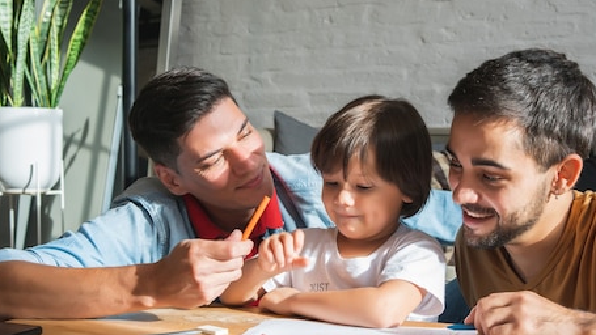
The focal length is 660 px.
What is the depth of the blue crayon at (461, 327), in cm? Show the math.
Endpoints: (446, 327), (474, 327)
True span ≈ 4.2 cm
Span in pixels = 474 - 446 = 28 px
Depth = focal length × true span / span in pixels = 660 × 4.2 / 28 = 99.0 cm
